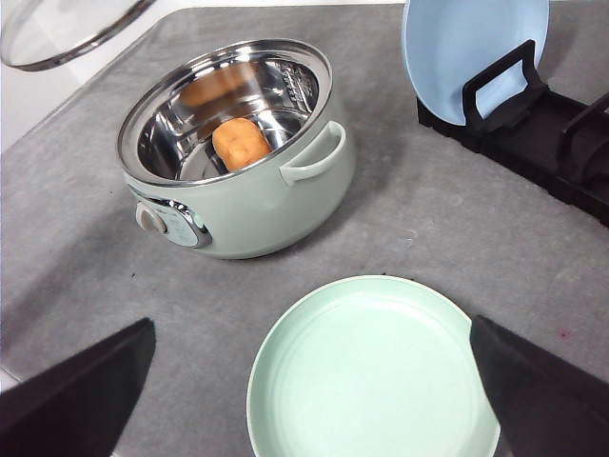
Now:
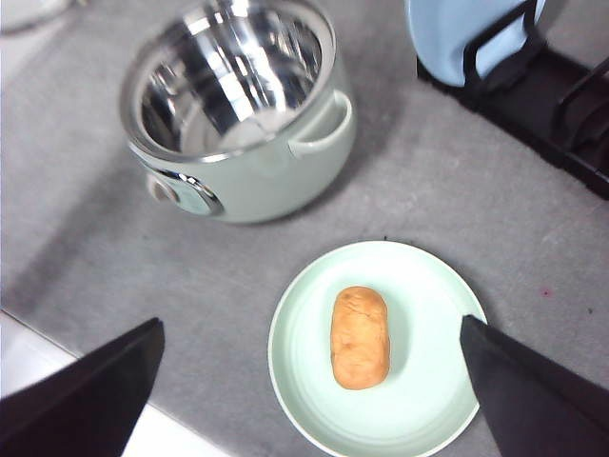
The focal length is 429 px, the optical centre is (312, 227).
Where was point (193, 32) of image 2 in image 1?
[198, 75]
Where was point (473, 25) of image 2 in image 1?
[472, 69]
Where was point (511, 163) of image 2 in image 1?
[517, 200]
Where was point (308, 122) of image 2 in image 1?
[302, 148]
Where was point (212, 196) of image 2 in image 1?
[202, 228]
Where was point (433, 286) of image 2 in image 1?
[435, 324]
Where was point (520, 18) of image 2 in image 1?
[519, 64]
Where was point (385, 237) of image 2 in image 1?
[384, 274]
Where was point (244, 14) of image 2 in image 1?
[246, 59]
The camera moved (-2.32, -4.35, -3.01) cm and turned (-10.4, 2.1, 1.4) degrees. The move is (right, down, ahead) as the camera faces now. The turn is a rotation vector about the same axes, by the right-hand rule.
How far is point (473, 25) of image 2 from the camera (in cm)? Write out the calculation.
Same point in image 1: (472, 69)
Lens distortion: small
Without the rotation = (472, 69) rotated by (10.4, -2.1, -1.4) degrees = (463, -28)
Parallax in y = -28 − 25 = -53 px
Pixels from centre = -28 − 227 = -255 px
Depth = (focal length × move down − pixels from centre × move ahead) / parallax = (429 × (-4.35) − (-255) × (-3.01)) / (-53) = (-1866.15 − 767.55) / (-53) = -2633.7 / (-53) = 49.7 cm
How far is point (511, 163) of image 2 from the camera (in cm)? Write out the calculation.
Same point in image 1: (517, 200)
Lens distortion: small
Without the rotation = (517, 200) rotated by (10.4, -2.1, -1.4) degrees = (502, 116)
Parallax in y = 116 − 163 = -47 px
Pixels from centre = 116 − 227 = -111 px
Depth = (focal length × move down − pixels from centre × move ahead) / parallax = (429 × (-4.35) − (-111) × (-3.01)) / (-47) = (-1866.15 − 334.11) / (-47) = -2200.26 / (-47) = 46.8 cm
